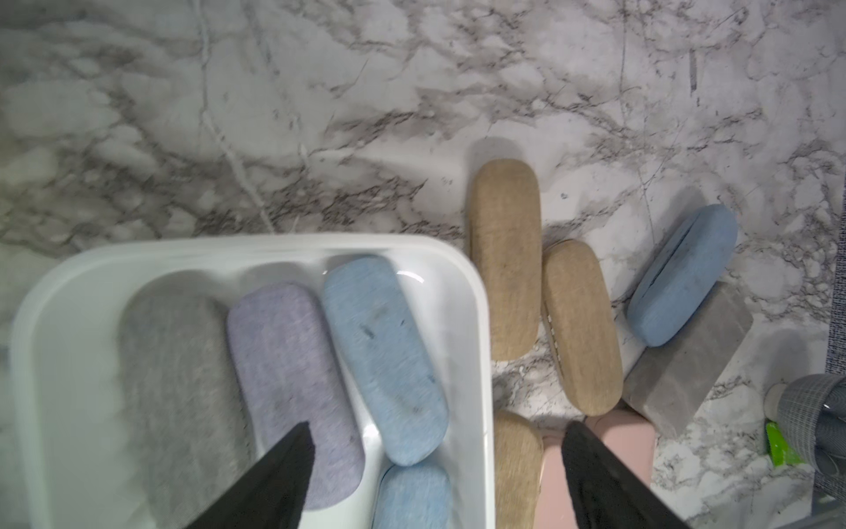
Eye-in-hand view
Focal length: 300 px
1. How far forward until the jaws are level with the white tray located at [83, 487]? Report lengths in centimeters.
3.0 centimeters
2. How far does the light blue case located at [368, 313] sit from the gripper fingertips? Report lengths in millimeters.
125 millimeters
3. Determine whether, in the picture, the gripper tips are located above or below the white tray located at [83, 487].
above
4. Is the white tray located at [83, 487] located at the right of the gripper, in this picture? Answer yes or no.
no
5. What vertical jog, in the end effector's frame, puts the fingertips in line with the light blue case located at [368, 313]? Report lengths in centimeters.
3.4 centimeters down
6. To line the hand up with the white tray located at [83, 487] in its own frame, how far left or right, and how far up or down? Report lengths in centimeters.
18.7 centimeters left / 8.2 centimeters down
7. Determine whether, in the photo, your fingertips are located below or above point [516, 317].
below
